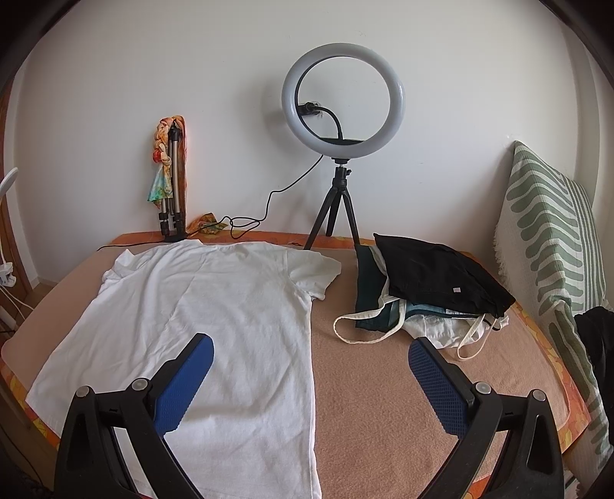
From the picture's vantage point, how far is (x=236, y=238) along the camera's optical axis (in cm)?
58.7

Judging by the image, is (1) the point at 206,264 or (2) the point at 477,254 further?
(2) the point at 477,254

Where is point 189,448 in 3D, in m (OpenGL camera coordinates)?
(-0.119, -0.182, -0.161)

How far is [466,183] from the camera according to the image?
1.785 ft

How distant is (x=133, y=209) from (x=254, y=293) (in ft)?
1.906

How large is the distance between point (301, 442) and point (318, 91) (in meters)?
0.641

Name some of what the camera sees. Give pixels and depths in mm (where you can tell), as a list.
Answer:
- tripod [340, 182]: 496 mm
- scarf [161, 186]: 517 mm
- striped pillow [553, 245]

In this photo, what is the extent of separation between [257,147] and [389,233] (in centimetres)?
42.2

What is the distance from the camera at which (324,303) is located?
39.1 cm

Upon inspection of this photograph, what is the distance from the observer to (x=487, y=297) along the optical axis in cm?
32.8

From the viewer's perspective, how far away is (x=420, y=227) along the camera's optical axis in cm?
61.6

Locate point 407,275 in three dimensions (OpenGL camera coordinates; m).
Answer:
(0.155, -0.014, -0.348)

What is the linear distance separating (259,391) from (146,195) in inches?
26.45

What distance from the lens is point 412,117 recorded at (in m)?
0.464

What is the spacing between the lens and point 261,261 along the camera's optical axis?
1.542ft

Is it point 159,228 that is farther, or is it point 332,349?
point 159,228

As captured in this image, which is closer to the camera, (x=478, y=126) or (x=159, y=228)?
(x=478, y=126)

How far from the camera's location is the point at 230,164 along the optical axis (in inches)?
22.09
